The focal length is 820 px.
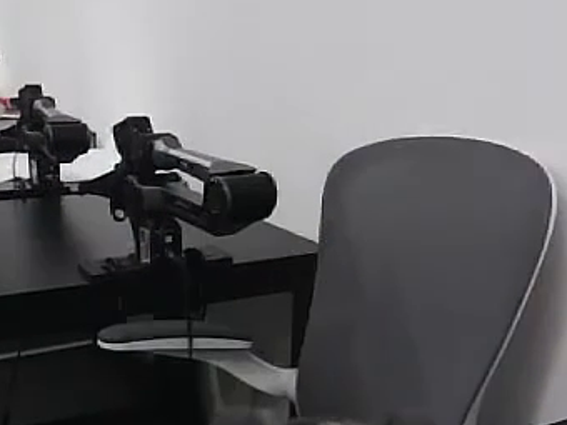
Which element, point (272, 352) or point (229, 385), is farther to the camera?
point (229, 385)

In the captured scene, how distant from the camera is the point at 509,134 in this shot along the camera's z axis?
1104mm

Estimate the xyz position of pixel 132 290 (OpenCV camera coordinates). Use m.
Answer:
(-0.250, 0.130, 1.370)

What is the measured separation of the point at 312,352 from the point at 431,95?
0.448 meters

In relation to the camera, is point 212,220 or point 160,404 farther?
point 160,404

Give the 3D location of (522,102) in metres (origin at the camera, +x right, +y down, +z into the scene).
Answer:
(0.314, -0.144, 1.078)

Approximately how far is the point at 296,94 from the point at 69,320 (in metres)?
0.599

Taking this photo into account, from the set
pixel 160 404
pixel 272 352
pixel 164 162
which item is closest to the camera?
pixel 164 162

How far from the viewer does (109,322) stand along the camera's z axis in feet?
4.471

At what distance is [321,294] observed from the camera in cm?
131.7

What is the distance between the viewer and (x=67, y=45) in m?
2.733

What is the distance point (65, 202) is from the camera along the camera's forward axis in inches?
79.90

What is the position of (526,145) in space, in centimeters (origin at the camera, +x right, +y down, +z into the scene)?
(31.9, -8.8, 107.8)

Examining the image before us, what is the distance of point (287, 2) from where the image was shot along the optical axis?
1.569 metres

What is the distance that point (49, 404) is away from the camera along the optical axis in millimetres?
2310

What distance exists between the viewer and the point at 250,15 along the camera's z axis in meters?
1.695

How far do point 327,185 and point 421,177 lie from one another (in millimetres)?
220

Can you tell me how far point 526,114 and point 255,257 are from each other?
59.1 centimetres

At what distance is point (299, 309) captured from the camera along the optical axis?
1.542 meters

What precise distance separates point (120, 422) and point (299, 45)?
1243 millimetres

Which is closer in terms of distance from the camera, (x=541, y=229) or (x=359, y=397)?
(x=541, y=229)

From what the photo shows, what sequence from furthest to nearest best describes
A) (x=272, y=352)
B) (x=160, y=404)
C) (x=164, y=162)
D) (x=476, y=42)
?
(x=160, y=404), (x=272, y=352), (x=164, y=162), (x=476, y=42)

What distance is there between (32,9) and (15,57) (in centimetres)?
30.7
